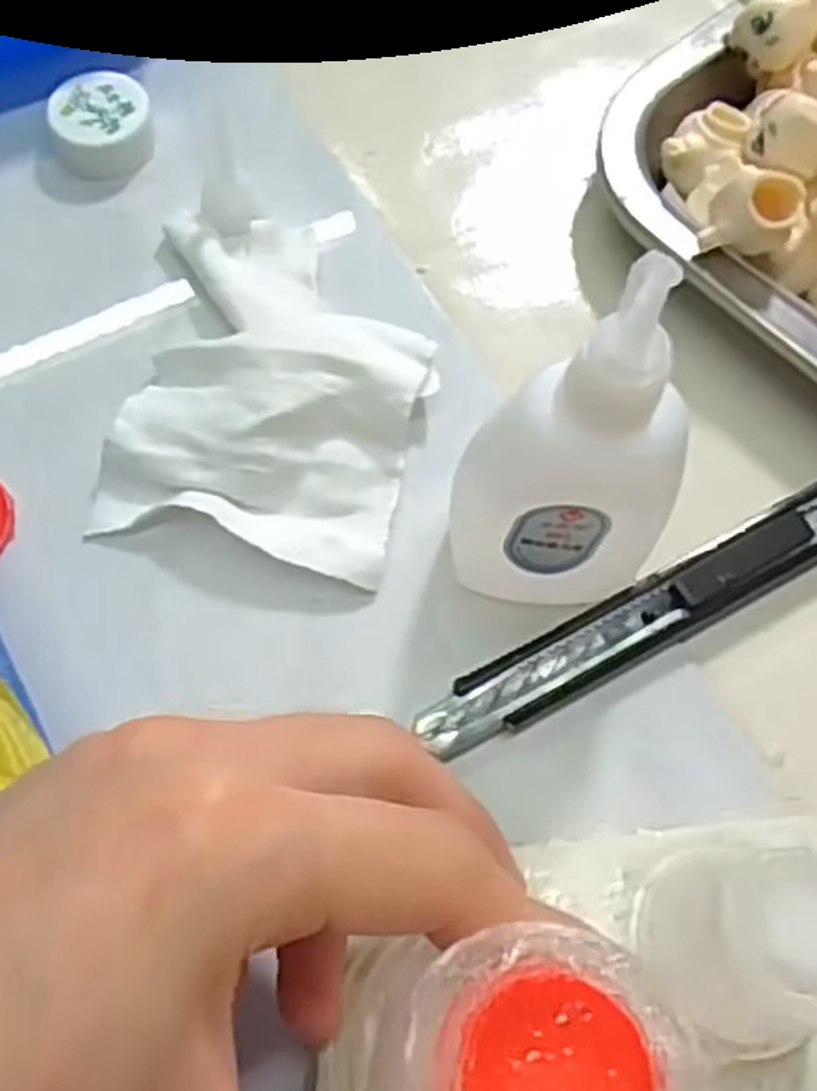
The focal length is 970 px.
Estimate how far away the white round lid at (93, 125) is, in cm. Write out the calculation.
Endpoints: (102, 70), (102, 181)
True size ≈ 3.2 cm
Size in the image = 181 - 70 = 111 px
Depth = focal length * true size / size in the image = 970 * 3.2 / 111 = 28.0 cm
